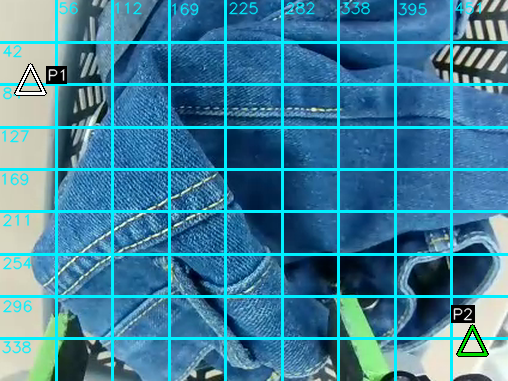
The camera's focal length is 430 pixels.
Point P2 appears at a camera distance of 40.6 cm.
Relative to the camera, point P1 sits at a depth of 29.2 cm.
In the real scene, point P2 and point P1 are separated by 48.3 cm, point to point.
